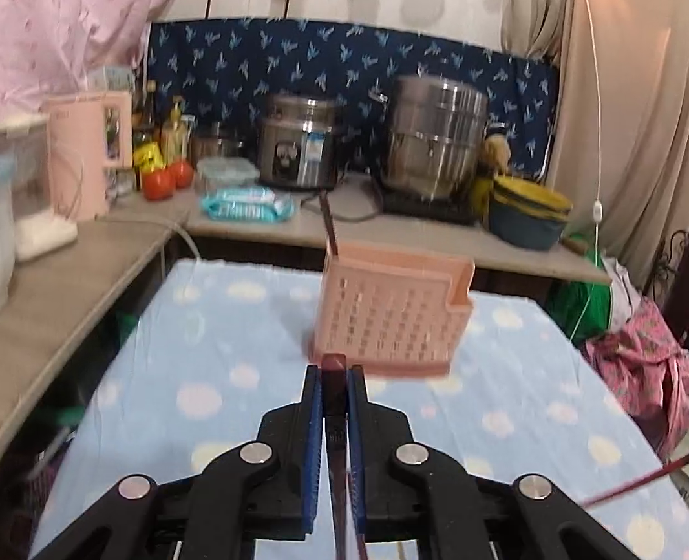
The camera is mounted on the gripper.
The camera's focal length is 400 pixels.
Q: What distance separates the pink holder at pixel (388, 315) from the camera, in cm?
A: 44.8
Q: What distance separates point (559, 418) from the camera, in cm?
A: 44.1
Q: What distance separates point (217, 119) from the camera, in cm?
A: 125.6
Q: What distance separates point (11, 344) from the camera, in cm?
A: 32.4
